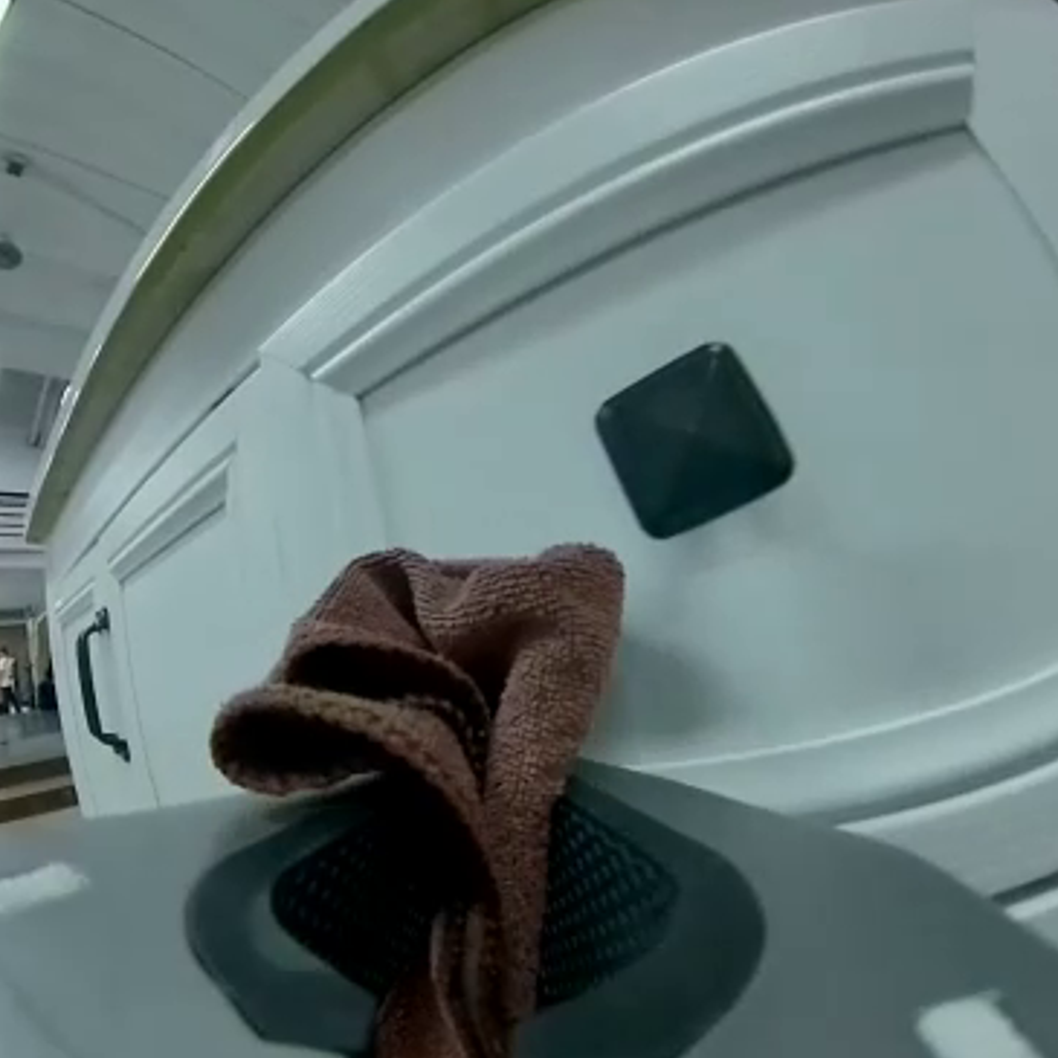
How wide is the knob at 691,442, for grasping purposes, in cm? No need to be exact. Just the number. 3
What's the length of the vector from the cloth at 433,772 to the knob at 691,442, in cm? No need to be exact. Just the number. 8
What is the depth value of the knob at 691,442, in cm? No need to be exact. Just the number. 8
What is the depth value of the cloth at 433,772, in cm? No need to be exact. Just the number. 7
